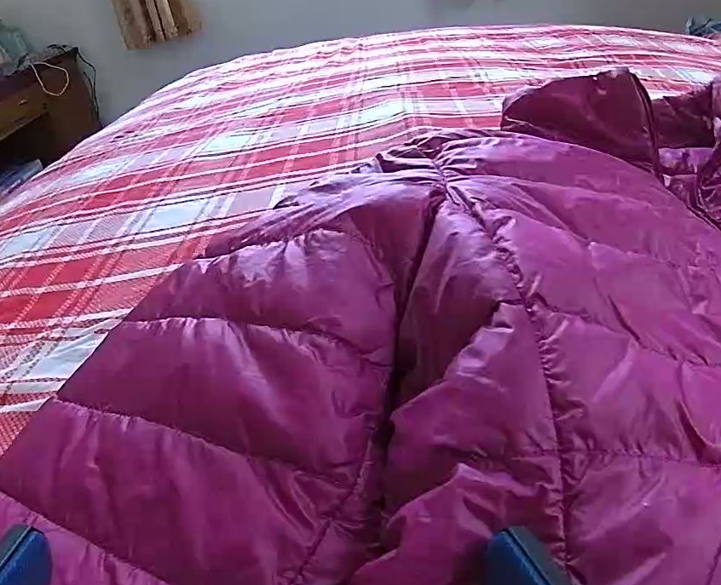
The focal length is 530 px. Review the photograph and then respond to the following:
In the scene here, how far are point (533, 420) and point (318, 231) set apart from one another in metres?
0.122

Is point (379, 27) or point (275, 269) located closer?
point (275, 269)

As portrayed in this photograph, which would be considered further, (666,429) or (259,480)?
(259,480)

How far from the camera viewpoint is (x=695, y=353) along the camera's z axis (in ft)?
0.481

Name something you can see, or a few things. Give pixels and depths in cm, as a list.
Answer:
- red plaid bed (108,217): 41.8 cm
- magenta quilted puffer jacket (643,388): 12.7 cm

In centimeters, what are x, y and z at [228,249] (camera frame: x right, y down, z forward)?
(-6.0, -2.0, 23.6)

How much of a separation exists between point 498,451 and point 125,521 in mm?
114

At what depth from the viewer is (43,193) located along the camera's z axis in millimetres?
543

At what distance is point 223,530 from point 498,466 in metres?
0.079

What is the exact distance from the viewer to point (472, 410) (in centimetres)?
13.1

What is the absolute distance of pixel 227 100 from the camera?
0.760 metres

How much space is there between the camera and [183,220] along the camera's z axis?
0.384 metres

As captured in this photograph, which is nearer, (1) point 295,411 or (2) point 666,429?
(2) point 666,429

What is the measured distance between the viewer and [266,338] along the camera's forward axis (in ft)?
0.585

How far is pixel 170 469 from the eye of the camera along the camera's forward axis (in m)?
0.151

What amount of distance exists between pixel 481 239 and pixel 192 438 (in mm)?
118

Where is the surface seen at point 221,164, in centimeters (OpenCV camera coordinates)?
(-12.7, -12.4, 47.5)

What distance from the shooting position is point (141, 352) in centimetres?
19.3
